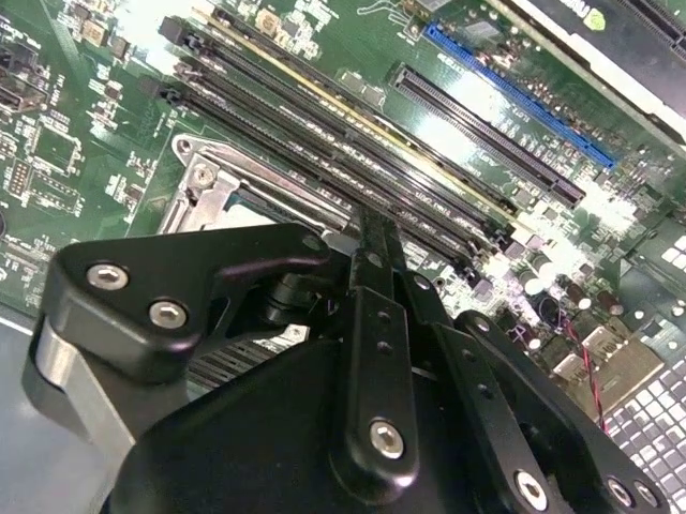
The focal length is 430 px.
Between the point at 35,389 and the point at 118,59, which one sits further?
the point at 118,59

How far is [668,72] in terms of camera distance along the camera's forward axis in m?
0.096

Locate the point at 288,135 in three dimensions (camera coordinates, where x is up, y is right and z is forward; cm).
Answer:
(4.8, -2.1, 16.9)

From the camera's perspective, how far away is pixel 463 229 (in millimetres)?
185

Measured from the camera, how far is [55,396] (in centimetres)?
7.6

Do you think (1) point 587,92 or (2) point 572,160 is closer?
(1) point 587,92

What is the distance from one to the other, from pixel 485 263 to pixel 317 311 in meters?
0.093

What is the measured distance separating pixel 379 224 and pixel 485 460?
94 millimetres

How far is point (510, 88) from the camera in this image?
15.3 cm

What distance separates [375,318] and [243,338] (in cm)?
3.5

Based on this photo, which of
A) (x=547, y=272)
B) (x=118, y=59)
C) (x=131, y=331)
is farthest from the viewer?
(x=547, y=272)

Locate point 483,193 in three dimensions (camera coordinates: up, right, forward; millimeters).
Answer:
(26, 60, 179)

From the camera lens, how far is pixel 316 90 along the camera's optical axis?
16.3cm

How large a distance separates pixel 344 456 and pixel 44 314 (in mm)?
54

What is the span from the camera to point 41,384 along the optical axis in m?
0.076

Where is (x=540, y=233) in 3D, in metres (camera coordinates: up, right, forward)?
(0.009, 0.090, 0.190)

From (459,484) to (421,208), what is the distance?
5.04 inches

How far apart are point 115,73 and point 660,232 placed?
23.6 cm

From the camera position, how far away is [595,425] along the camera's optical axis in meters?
0.092

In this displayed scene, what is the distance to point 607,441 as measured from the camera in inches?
3.48

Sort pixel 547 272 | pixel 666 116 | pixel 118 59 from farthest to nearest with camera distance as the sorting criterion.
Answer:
1. pixel 547 272
2. pixel 118 59
3. pixel 666 116

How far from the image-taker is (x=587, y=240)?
191mm
